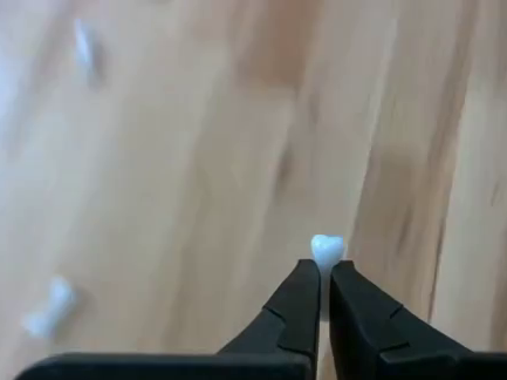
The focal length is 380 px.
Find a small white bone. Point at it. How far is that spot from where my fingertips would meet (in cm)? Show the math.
Where the fingertips would meet: pixel (324, 280), depth ≈ 11.0 cm
Small white bone: pixel (43, 323), depth ≈ 16.6 cm
Ahead = object depth - fingertip depth = 16.6 - 11.0 = 5.6 cm
Right of the fingertips ≈ -11.8 cm
Down from the fingertips ≈ 2.9 cm
Straight-line distance = sqrt(ahead^2 + right^2 + down^2) = sqrt(5.6^2 + (-11.8)^2 + 2.9^2) = 13.4 cm
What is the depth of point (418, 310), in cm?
16.9
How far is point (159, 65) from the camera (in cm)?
20.0
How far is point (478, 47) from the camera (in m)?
0.21
